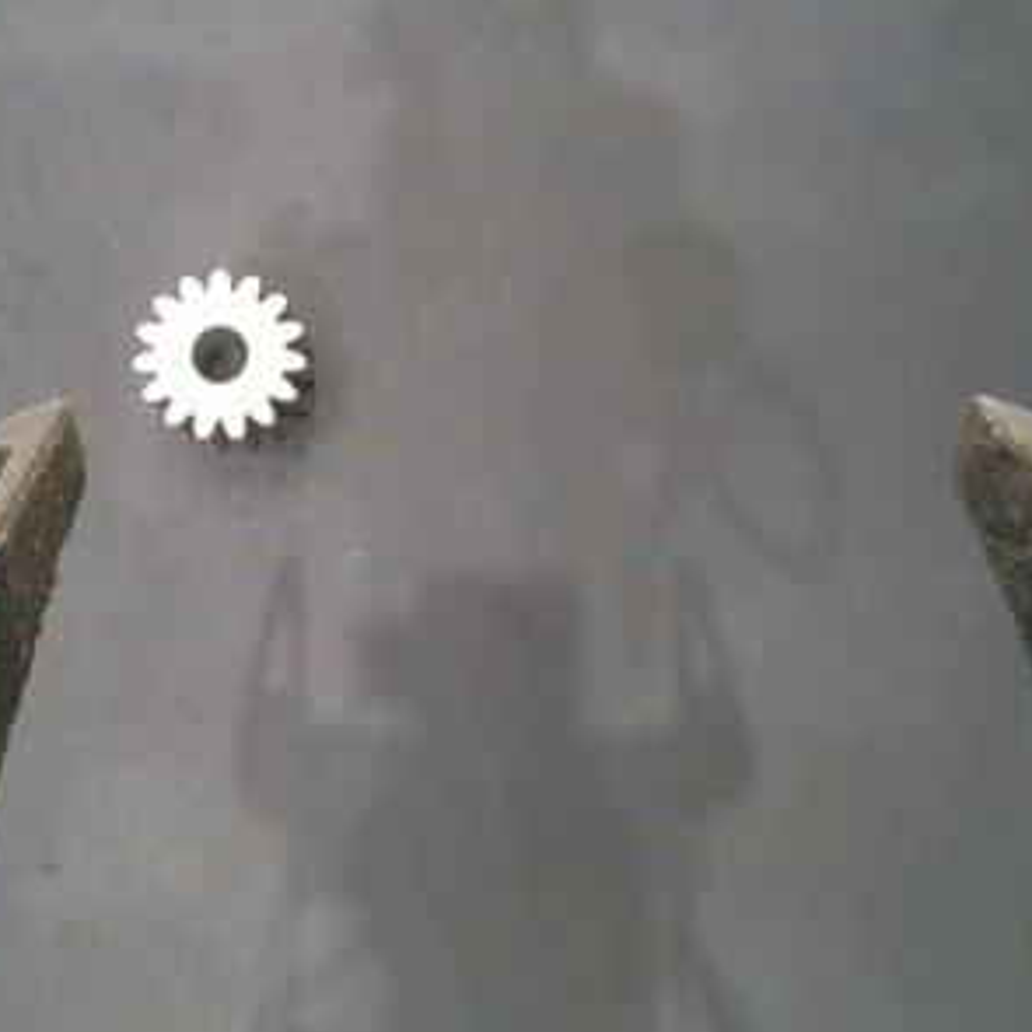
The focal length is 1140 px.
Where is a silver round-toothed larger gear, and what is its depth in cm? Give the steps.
Position in the image: (225, 362)
Endpoints: (198, 280), (245, 434)
Span in pixels = √((245 − 198)² + (434 − 280)²) = 161 px
Physical span ≈ 4.0 cm
Depth = focal length × physical span ÷ span in pixels = 1140 × 4.0 ÷ 161 = 28.3 cm
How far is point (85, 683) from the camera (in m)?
0.300
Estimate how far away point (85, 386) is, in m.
0.305
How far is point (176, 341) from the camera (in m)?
0.279
